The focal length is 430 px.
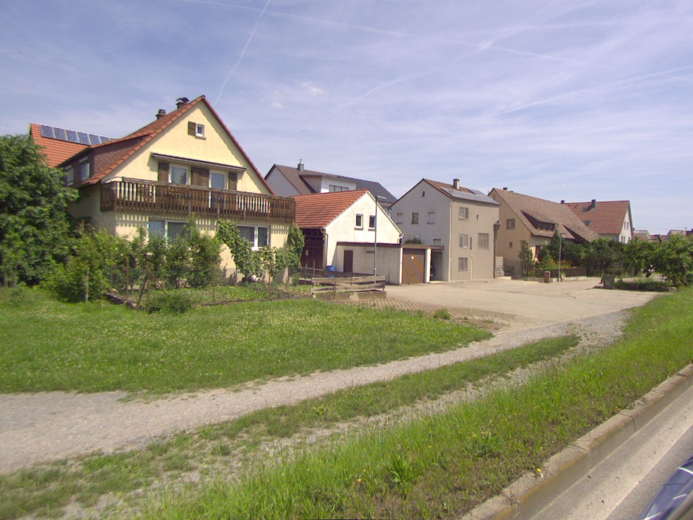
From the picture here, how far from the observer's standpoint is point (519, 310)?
15.2 m

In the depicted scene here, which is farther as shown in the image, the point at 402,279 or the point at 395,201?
the point at 395,201

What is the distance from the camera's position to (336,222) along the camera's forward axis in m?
31.0

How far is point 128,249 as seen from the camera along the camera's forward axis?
16.6 metres

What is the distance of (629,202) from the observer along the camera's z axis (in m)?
77.5

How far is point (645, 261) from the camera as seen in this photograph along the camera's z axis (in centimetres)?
2845

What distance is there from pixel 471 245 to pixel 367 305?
3263 centimetres

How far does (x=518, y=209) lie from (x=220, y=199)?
4429cm

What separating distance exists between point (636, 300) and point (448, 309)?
12.5 m

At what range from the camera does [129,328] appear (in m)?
8.99

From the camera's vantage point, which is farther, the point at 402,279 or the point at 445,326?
the point at 402,279

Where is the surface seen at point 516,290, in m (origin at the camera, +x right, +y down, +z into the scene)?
(9.93, 1.73, 25.13)

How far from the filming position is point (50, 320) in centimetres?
969

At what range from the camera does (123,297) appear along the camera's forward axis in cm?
1387

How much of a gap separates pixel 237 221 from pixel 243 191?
9.96ft

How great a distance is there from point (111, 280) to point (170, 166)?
27.4 ft

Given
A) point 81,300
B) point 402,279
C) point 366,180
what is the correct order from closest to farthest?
1. point 81,300
2. point 402,279
3. point 366,180

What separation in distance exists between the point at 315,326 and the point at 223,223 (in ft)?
40.9

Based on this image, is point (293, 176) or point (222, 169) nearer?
point (222, 169)

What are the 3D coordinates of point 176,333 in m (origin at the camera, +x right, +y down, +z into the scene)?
(-3.43, 1.42, 8.73)

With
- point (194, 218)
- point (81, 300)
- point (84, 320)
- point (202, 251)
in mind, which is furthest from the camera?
point (194, 218)

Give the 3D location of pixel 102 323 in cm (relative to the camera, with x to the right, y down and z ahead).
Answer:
(-525, 131, 927)

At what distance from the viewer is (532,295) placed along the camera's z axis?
72.5ft
